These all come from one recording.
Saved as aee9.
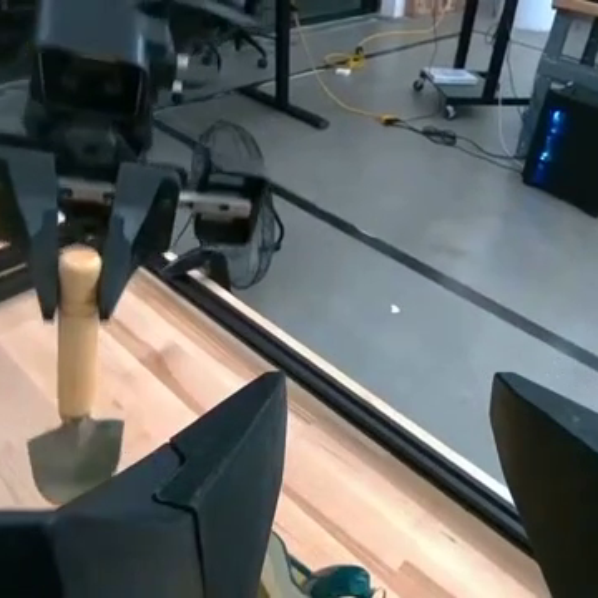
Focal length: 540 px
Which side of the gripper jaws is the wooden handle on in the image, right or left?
Left

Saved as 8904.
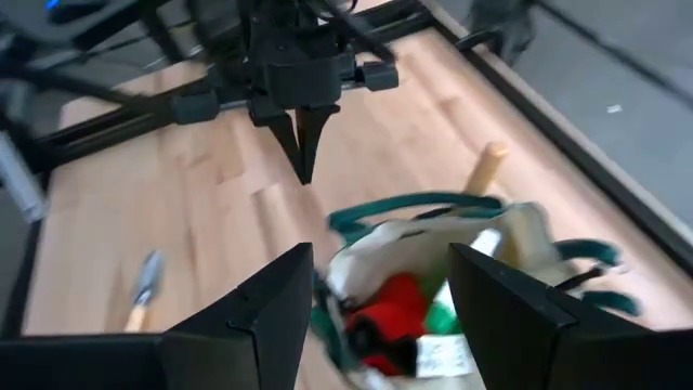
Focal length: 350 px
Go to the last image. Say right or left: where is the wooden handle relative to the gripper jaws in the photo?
Right

